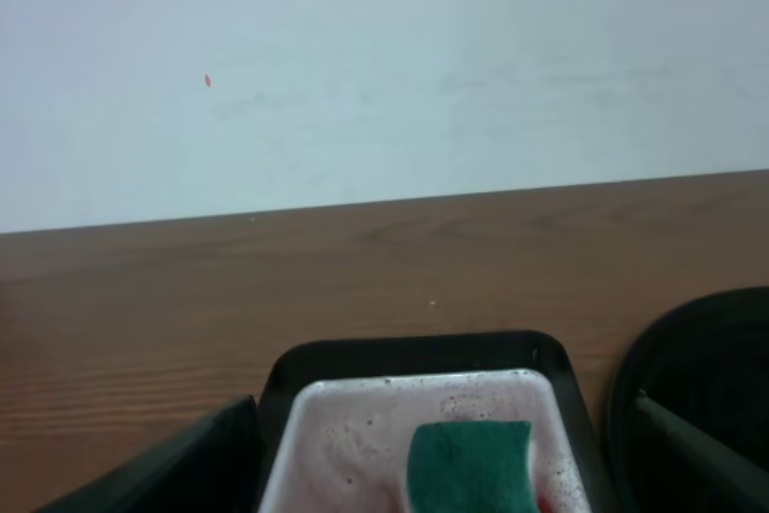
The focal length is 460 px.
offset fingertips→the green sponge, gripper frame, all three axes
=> right 1.4cm; down 12.6cm; forward 8.6cm
